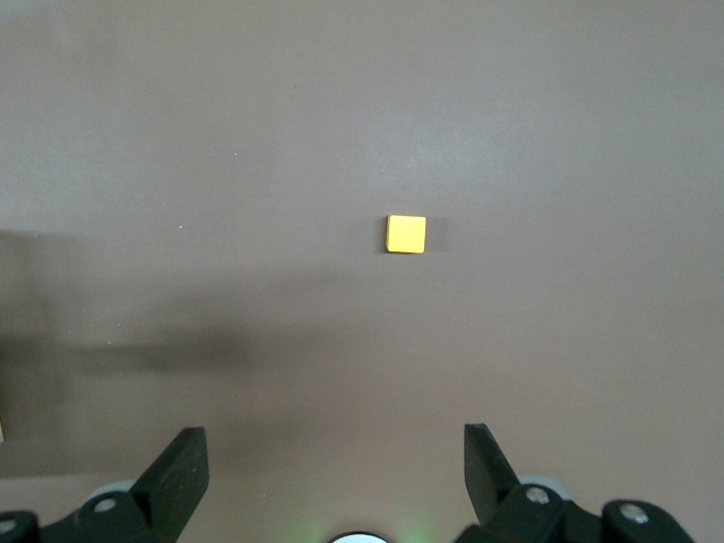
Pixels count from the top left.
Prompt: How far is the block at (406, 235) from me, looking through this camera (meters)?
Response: That's 0.616 m.

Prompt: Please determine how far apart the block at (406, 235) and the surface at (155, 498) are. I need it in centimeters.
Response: Somewhere around 52.6 cm.

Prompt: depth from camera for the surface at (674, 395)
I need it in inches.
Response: Somewhere near 27.2 in.

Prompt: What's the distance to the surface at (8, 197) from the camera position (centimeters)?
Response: 64.8 cm or so.

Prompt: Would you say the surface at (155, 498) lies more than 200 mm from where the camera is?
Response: No.

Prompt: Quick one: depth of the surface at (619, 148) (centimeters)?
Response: Somewhere near 63.5 cm.

